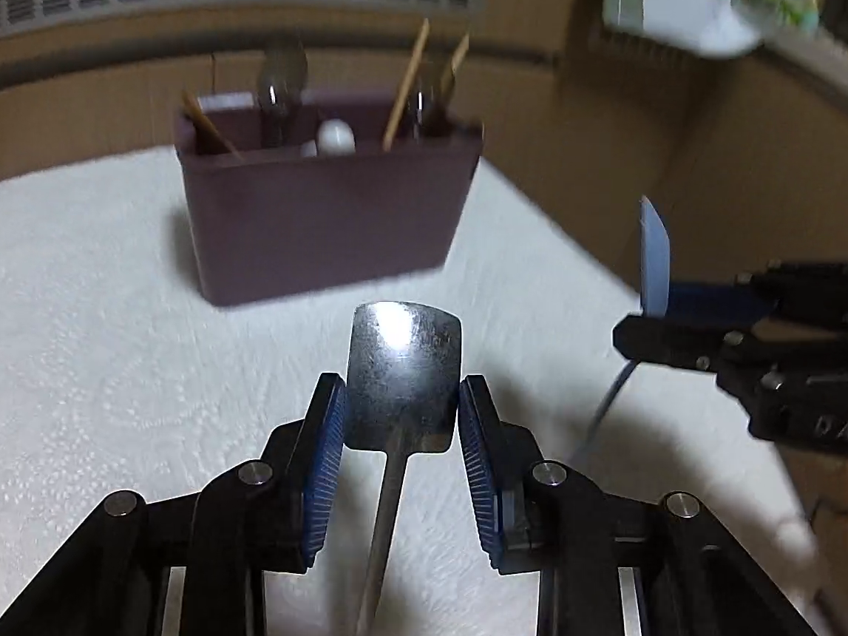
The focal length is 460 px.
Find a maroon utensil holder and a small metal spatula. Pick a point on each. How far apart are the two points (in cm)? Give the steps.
Maroon utensil holder: pixel (280, 221), depth ~ 27.9 cm
Small metal spatula: pixel (404, 351), depth ~ 12.4 cm
Difference in the image plane ~ 9.2 cm
Depth difference = 27.9 - 12.4 = 15.5 cm
Distance = sqrt(difference in the image plane**2 + depth difference**2) = sqrt(9.2**2 + 15.5**2) = 18.0 cm
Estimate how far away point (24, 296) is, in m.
0.26
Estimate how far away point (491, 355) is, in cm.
30.2
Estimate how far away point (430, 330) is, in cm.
12.6
